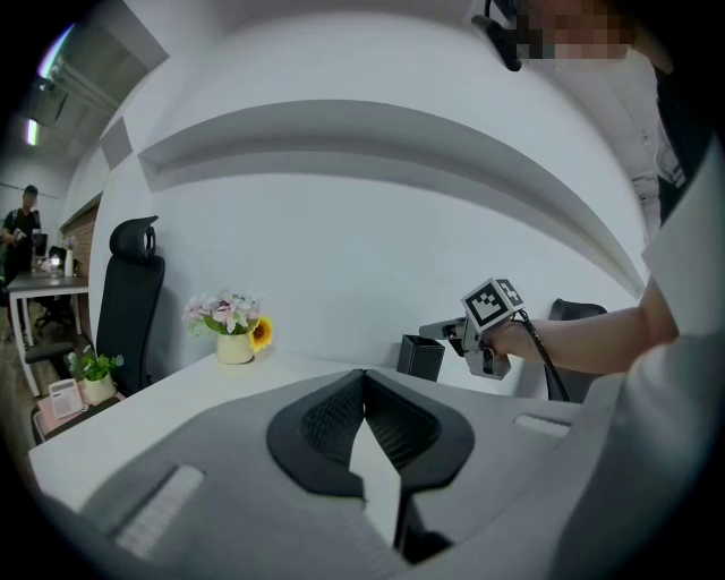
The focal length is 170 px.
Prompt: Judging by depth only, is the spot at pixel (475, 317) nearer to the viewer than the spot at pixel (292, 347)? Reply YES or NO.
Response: YES

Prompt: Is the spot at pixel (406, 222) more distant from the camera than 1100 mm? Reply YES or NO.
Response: NO

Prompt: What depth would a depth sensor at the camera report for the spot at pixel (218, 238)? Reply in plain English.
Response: The estimated depth of the spot at pixel (218, 238) from the camera is 471 mm.

